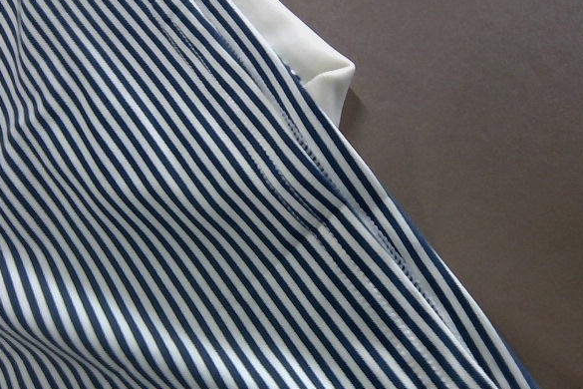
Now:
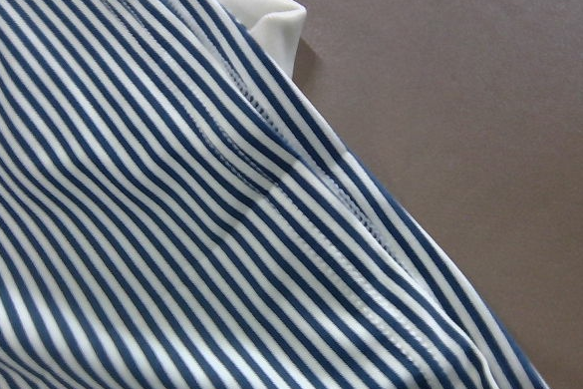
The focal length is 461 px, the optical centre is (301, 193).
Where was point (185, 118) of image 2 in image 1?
[245, 156]
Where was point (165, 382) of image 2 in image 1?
[221, 386]
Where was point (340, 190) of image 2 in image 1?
[379, 231]
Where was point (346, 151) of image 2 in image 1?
[386, 196]
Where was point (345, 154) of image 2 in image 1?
[385, 199]
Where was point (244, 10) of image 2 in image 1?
[299, 61]
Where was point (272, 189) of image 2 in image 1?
[320, 227]
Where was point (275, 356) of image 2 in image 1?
[314, 372]
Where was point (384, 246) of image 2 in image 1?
[415, 283]
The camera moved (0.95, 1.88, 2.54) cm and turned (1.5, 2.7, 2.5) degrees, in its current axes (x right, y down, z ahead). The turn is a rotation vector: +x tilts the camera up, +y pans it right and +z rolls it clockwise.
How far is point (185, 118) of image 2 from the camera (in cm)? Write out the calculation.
In image 1: (245, 156)
Lens distortion: small
Corrected for the turn = (245, 156) rotated by (-1.5, -2.7, -2.5) degrees = (222, 171)
Shift in y = 171 - 118 = 53 px
Pixels from centre = 171 - 193 = -22 px
Depth = (focal length × move down - pixels from centre × move ahead) / shift = (461 × 1.88 - (-22) × 2.54) / 53 = (866.68 - (-55.88)) / 53 = 922.56 / 53 = 17.4 cm
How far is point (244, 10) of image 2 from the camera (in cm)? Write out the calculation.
In image 1: (299, 61)
Lens distortion: small
Corrected for the turn = (299, 61) rotated by (-1.5, -2.7, -2.5) degrees = (272, 74)
Shift in y = 74 - 10 = 64 px
Pixels from centre = 74 - 193 = -119 px
Depth = (focal length × move down - pixels from centre × move ahead) / shift = (461 × 1.88 - (-119) × 2.54) / 64 = (866.68 - (-302.26)) / 64 = 1168.94 / 64 = 18.3 cm
